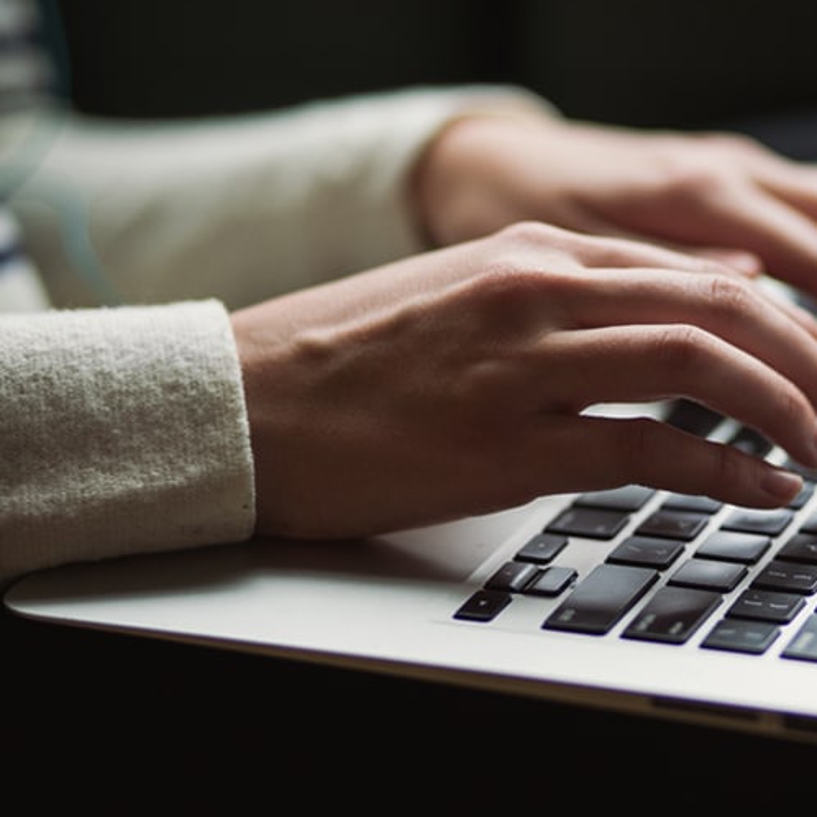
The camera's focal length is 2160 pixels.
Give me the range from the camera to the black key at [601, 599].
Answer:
53.5 centimeters
